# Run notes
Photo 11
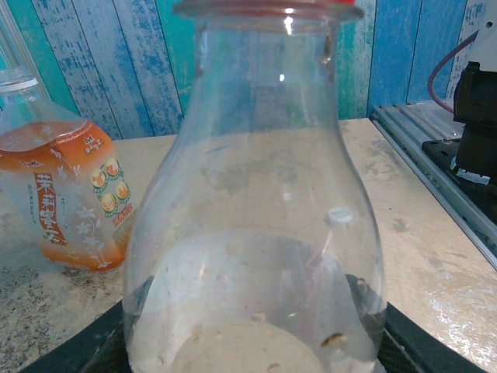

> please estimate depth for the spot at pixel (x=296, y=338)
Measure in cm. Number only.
6.2
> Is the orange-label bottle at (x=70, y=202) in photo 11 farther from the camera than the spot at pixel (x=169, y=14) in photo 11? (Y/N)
N
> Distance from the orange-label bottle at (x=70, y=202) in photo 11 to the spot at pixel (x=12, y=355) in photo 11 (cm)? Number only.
13.2
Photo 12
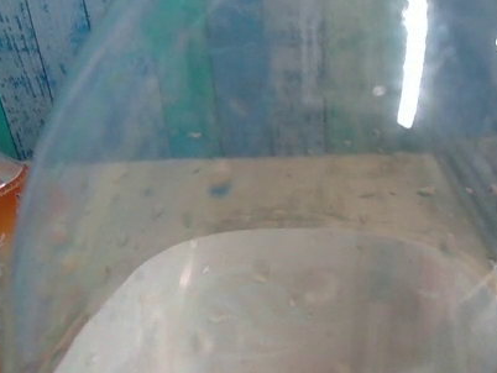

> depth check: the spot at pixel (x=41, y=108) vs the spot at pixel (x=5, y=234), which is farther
spot at pixel (x=41, y=108)
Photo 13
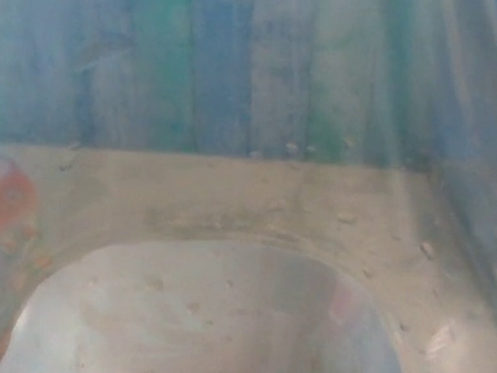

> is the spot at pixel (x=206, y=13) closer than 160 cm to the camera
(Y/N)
Y
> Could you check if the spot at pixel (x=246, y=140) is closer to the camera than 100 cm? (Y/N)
Y
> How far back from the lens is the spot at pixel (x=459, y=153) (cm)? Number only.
72.8
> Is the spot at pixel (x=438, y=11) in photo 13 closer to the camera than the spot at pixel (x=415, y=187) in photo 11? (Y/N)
N
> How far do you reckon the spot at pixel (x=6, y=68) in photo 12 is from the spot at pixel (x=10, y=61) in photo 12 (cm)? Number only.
1.4
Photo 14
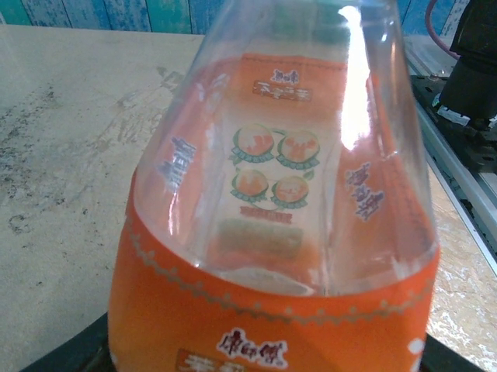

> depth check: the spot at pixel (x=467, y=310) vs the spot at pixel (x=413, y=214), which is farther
spot at pixel (x=413, y=214)
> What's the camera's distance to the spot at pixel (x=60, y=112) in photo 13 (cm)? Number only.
72.8
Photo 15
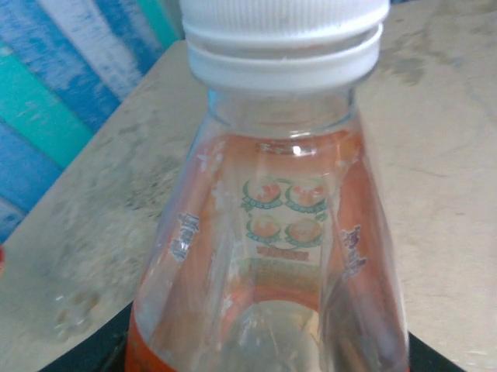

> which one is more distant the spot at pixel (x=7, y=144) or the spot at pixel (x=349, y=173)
spot at pixel (x=7, y=144)
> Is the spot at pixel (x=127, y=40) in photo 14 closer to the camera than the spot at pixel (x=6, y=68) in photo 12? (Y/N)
Y
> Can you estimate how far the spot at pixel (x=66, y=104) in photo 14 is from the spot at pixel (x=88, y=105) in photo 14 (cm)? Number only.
2.6
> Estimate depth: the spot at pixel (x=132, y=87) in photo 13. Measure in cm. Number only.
74.8
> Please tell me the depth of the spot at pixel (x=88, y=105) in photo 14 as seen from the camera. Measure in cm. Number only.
35.3
